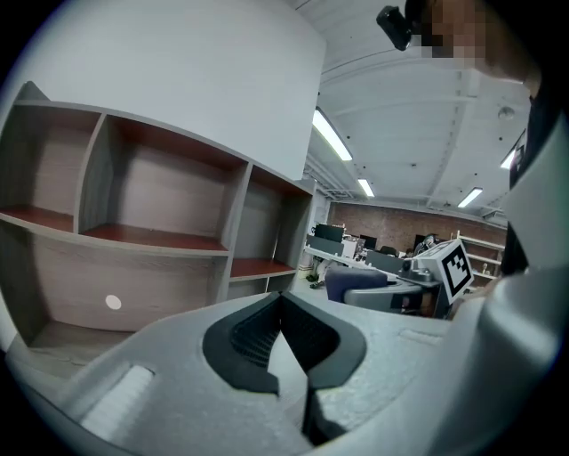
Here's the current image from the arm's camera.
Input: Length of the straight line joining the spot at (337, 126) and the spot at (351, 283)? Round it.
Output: 2.6 meters
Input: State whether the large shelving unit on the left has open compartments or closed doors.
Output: The compartments of the shelving unit are open.
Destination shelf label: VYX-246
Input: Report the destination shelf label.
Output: The destination shelf label is VYX-246.
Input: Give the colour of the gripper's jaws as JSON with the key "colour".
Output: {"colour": "black"}
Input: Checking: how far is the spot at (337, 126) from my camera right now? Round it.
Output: 1.9 meters
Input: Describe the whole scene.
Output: A wide-angle view looks past a gripper towards a wooden shelving unit with several compartments against a white wall. On the right is an office-like room with desks, a brick wall and ceiling lights, along with a person partly in view and a white object bearing a black-and-white square marker.
